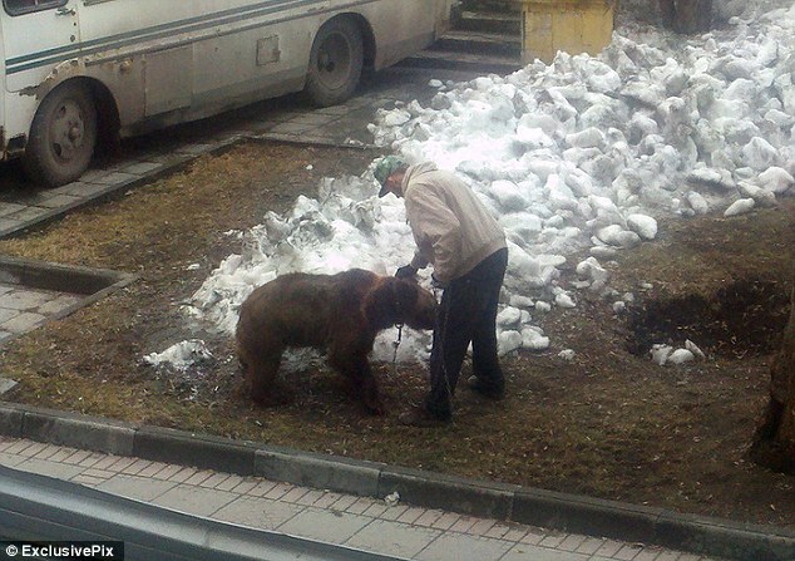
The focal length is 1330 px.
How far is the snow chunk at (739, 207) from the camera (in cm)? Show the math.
Opposite edges: (723, 213), (755, 202)
Real size: about 26.6 cm
Size in the image = sqrt((755 - 723)^2 + (213 - 202)^2) = 34 px
Distance = focal length * real size / size in the image = 1330 * 26.6 / 34 = 1040.5 cm
